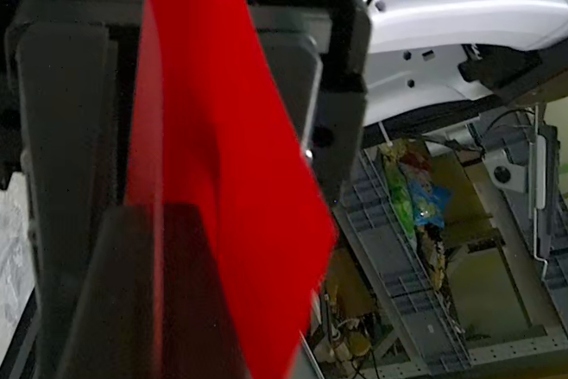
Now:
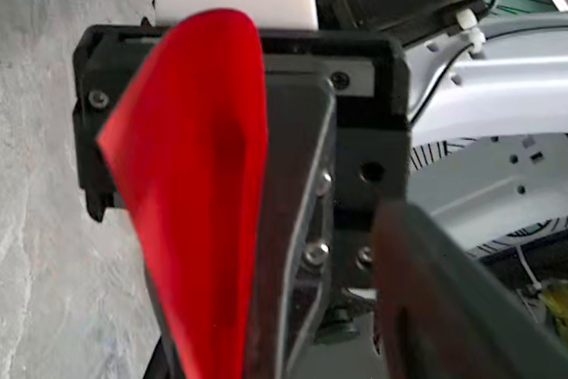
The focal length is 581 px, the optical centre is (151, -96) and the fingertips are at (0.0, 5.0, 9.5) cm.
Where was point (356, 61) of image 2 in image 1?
[311, 13]
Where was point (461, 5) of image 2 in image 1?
out of view
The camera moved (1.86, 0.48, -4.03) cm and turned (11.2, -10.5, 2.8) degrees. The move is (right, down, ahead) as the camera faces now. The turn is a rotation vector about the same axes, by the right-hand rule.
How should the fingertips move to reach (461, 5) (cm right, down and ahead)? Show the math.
In image 1: out of view, so can't triangulate
Depth by eye ≈ 24.9 cm
Right of the camera ≈ 13.3 cm
Down from the camera ≈ 4.0 cm
Offset = (right, down, depth) − fingertips = (13.3, 4.0, 24.9) − (0.0, 5.0, 9.5) = (13.3, -1.0, 15.4) cm
Is that point where the fingertips would close? no
